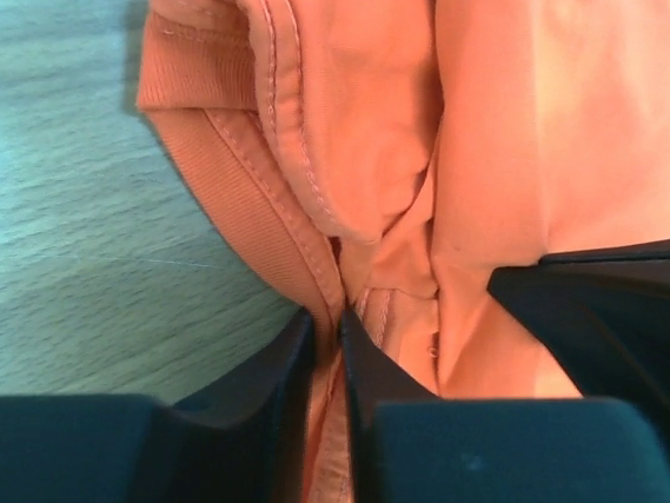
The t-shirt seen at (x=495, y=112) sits 13.3cm from the camera.
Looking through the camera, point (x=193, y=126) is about 11.5cm away.
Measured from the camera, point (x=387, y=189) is 13.8cm away.
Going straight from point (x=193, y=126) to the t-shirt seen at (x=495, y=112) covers 8.4cm.
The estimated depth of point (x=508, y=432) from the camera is 3.2cm.
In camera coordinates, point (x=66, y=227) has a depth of 11.1cm.
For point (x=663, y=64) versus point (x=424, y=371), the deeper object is point (x=663, y=64).
